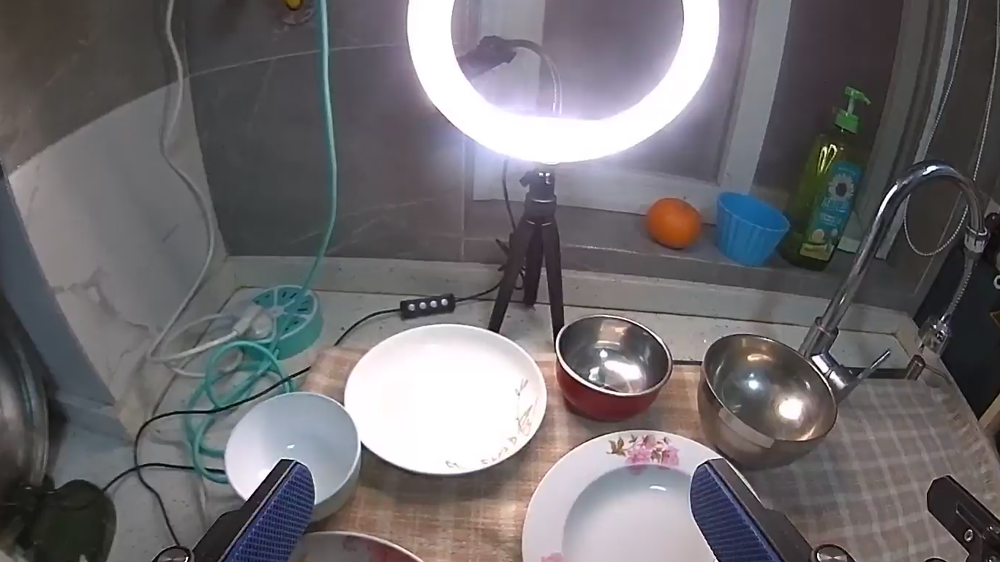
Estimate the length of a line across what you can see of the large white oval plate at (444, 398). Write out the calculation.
Physical span ≈ 17.9 cm
Opposite edges: (344, 399), (546, 399)
Span in pixels = 546 − 344 = 202 px
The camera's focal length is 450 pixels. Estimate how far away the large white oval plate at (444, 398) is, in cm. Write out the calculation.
Depth = focal length × physical span / span in pixels = 450 × 17.9 / 202 = 39.9 cm
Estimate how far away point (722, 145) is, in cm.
58.2
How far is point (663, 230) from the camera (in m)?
0.547
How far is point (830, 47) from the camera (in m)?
0.441
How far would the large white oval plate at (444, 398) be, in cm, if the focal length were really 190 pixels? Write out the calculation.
Depth = focal length × physical span / span in pixels = 190 × 17.9 / 202 = 16.8 cm
